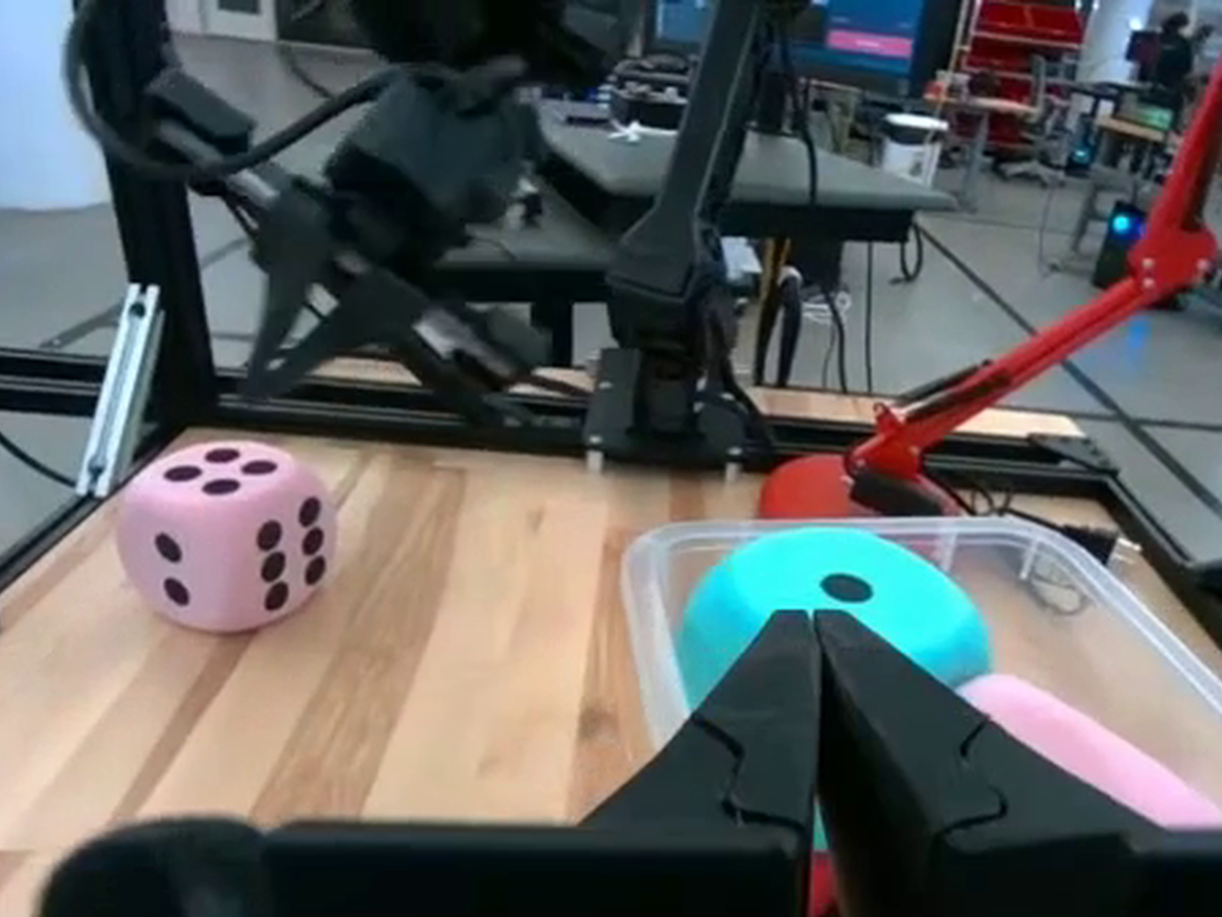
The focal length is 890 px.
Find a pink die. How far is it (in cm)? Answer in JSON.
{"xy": [227, 507], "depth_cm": 43.9}
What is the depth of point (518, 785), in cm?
40.9
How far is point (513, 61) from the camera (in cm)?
41.2
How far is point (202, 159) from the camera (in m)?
0.367
